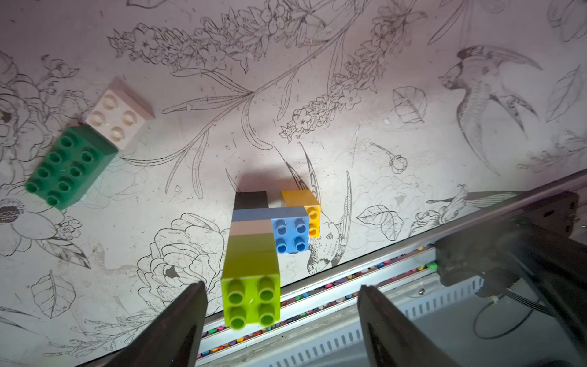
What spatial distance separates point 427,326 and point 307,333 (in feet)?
0.630

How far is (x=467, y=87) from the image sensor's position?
219 mm

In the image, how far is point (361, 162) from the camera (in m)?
0.227

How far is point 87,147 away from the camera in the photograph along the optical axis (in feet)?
0.550

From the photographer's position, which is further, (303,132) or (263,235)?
(303,132)

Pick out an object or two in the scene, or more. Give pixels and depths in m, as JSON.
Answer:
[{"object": "giraffe", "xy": [251, 254], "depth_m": 0.125}, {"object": "nearby dark green brick", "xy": [68, 165], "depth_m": 0.169}]

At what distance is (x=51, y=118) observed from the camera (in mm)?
174

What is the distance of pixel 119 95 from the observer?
16.5cm

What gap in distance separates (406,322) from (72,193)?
0.249 m

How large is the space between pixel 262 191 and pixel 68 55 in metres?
0.189

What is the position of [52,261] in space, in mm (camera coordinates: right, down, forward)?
(-236, 78, 209)

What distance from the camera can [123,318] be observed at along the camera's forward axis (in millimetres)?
240

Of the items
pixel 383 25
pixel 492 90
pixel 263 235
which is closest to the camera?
pixel 263 235

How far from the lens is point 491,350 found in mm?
361

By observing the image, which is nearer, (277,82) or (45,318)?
(277,82)

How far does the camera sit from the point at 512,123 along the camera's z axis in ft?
0.788

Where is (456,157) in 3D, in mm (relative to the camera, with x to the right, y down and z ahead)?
(203, -25, 243)

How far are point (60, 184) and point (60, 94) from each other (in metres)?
0.070
